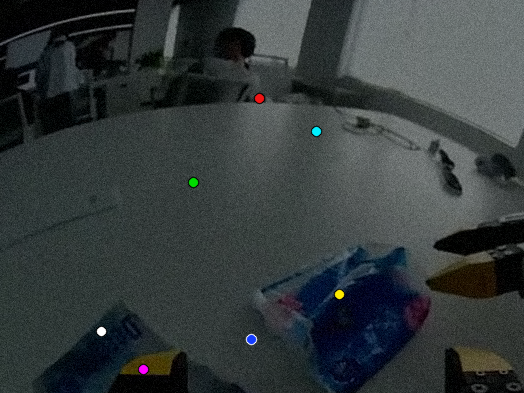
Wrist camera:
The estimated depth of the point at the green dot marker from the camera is 38.5 cm.
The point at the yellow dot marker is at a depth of 16.9 cm.
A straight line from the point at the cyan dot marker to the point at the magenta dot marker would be 72.9 cm long.
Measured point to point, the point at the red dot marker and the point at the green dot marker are 142.3 cm apart.
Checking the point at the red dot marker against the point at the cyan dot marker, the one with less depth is the point at the cyan dot marker.
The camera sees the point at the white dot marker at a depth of 13.5 cm.
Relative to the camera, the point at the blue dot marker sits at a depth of 17.5 cm.
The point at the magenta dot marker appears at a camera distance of 8.1 cm.
